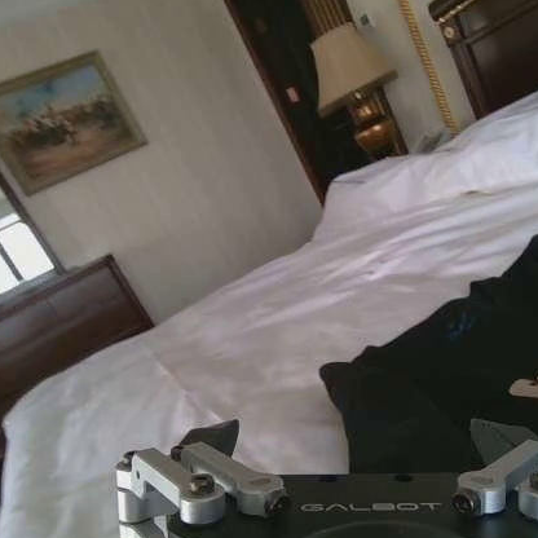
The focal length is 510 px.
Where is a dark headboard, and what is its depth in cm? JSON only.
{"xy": [516, 47], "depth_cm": 195.3}
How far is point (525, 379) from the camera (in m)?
0.42
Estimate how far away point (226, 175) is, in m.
3.51
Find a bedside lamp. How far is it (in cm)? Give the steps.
Position in the image: (353, 67)
Edges: (349, 22), (363, 149)
Span in the image = √((363 − 349)² + (149 − 22)²) = 128 px
Physical span ≈ 58.7 cm
Distance = focal length × physical span ÷ span in the image = 510 × 58.7 ÷ 128 = 233.9 cm
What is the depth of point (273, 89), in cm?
350.1
